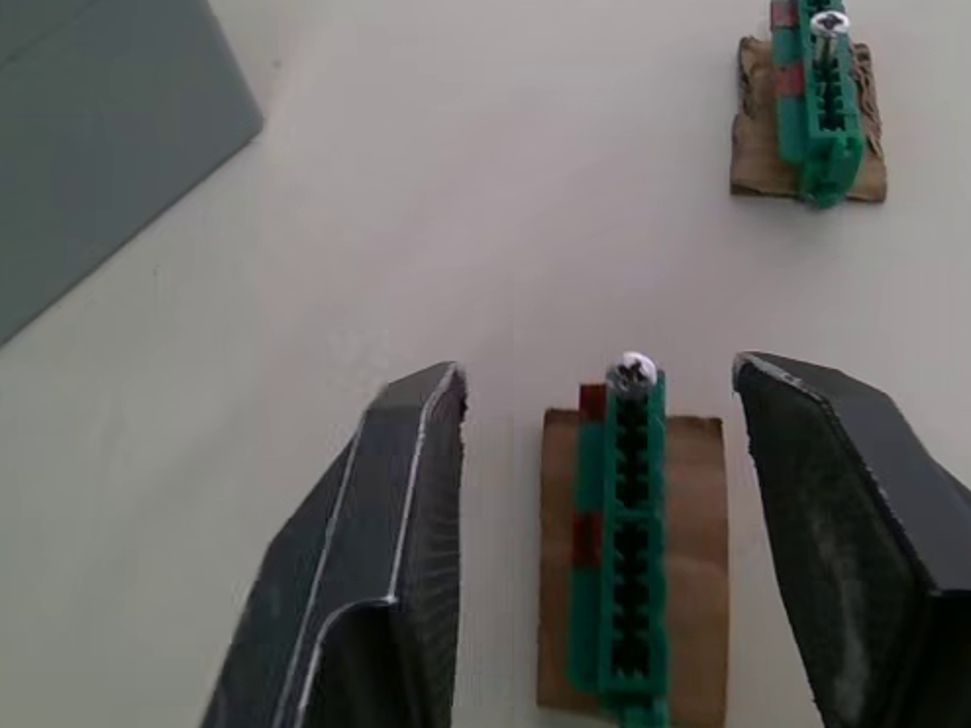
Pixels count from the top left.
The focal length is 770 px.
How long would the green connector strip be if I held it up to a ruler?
In real life, the green connector strip is about 4.8 centimeters long.

